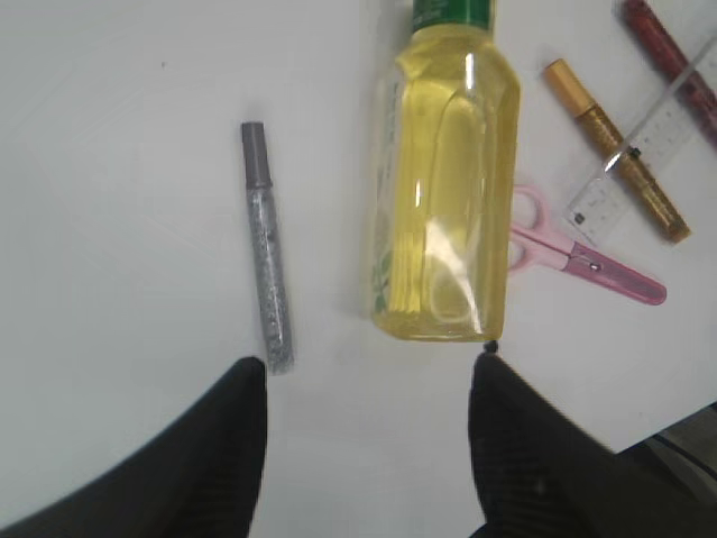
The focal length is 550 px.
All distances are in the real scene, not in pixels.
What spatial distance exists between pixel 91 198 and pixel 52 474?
0.461 ft

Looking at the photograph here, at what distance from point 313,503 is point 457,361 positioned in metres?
0.110

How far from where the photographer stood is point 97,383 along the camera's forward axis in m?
0.284

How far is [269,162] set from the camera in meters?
0.288

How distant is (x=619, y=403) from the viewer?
0.332 m

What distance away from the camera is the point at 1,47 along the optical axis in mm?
263

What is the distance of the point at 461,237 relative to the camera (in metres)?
0.250

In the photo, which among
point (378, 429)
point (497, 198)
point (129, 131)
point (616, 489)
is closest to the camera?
point (616, 489)

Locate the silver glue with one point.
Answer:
[266,247]

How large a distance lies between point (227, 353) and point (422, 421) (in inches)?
4.50

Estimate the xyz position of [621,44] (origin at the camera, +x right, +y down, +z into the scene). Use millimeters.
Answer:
(149, -128, 313)

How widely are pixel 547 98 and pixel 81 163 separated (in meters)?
0.249

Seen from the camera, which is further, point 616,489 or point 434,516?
point 434,516

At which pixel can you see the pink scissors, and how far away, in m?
(584, 263), 0.316 m

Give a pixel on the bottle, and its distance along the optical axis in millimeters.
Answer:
(449, 191), 248 millimeters

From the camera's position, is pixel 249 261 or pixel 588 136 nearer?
pixel 249 261

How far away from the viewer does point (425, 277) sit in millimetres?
251

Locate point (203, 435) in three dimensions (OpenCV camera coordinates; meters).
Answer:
(-0.024, 0.026, 0.087)

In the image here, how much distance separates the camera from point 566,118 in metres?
0.311

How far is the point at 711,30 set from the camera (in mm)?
321
